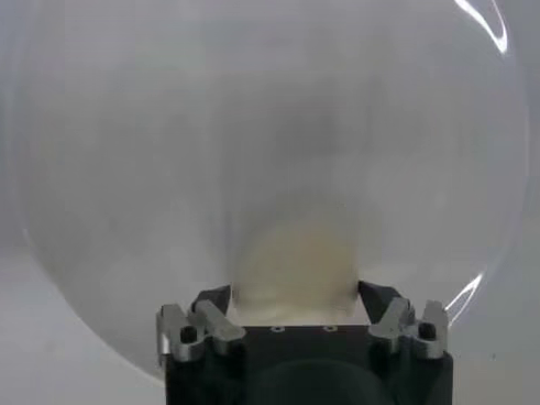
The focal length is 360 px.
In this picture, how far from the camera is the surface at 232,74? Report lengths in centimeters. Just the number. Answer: 21.7
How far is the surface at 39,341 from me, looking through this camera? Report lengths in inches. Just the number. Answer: 8.5
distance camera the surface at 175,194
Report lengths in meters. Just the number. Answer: 0.218
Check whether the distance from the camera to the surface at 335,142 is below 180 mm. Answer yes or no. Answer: no
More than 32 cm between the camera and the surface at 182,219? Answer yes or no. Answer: no
